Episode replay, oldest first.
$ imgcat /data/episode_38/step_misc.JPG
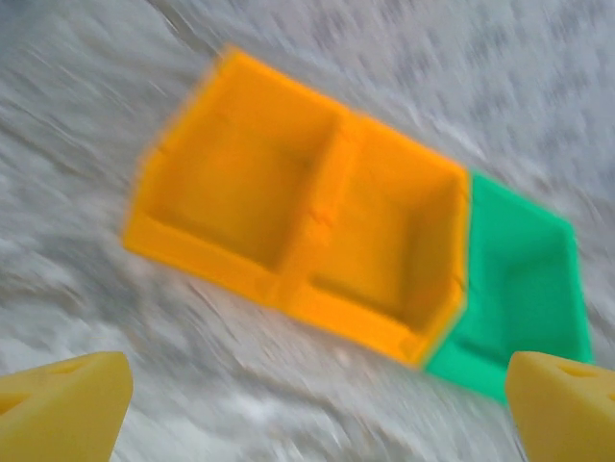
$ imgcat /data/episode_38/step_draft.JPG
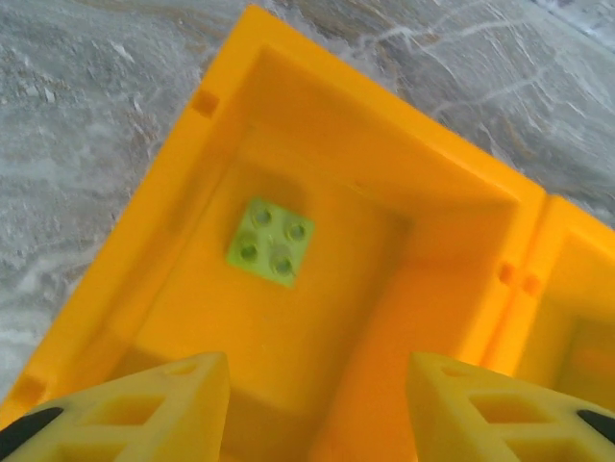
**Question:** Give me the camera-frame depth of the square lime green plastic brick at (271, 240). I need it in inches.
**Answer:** 6.9

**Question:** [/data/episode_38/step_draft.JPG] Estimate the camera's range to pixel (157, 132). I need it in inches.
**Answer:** 7.1

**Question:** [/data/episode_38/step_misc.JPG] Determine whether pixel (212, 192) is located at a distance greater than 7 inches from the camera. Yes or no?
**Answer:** Yes.

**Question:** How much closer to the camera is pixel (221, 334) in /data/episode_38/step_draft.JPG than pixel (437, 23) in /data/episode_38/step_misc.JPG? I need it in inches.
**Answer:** 9.7

